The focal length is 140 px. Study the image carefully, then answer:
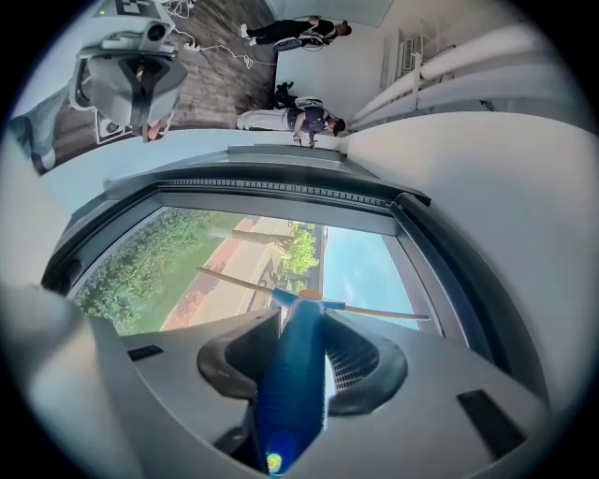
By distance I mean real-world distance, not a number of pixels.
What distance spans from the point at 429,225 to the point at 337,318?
0.790 ft

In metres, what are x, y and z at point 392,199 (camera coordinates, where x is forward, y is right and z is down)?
(0.310, 0.226, -0.102)

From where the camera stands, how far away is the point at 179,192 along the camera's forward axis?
0.337 m

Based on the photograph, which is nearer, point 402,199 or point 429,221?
point 429,221

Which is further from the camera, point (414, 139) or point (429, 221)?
point (414, 139)

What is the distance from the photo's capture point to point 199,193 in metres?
0.332

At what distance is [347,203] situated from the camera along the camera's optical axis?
309 mm

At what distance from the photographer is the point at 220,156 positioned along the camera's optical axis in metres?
1.609

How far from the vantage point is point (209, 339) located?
0.179 feet

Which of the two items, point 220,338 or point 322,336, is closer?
point 220,338

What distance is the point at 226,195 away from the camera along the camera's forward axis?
328mm

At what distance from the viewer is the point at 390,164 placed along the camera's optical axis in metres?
0.536

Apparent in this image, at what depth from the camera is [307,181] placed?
12.56 inches

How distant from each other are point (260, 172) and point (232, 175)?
79 millimetres

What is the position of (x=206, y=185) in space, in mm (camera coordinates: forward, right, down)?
(325, -257, -149)

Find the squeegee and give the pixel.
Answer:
(292, 379)

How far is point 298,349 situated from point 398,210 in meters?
0.308

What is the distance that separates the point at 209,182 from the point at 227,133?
2057 mm
